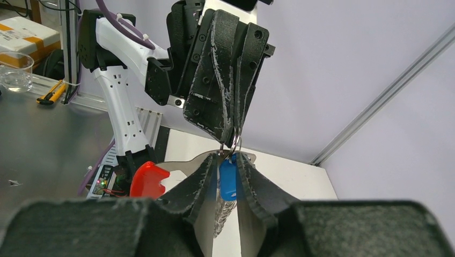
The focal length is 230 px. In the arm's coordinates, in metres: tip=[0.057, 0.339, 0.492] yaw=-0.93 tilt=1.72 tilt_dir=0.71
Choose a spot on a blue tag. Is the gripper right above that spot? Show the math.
Blue tag: pixel (228, 168)
Where the gripper would land: (225, 159)
Error right in the image ≈ 0.004 m
Error up in the image ≈ -0.005 m
Image right, in the arm's axes = (cos(yaw), sin(yaw)) = (cos(-0.93), sin(-0.93)) = (0.598, -0.802)
Image up, in the arm's axes = (-sin(yaw), cos(yaw)) = (0.802, 0.598)
Move = error right × image right + error up × image up = 0.004 × (0.598, -0.802) + (-0.005) × (0.802, 0.598) = (-0.002, -0.006) m
Goal = tip + move = (0.057, 0.339) + (-0.002, -0.006) = (0.055, 0.333) m
Length of the move = √((-0.002)² + (-0.006)²) = 0.006 m
Lined up (within 0.02 m)? 0.006 < 0.02, so yes
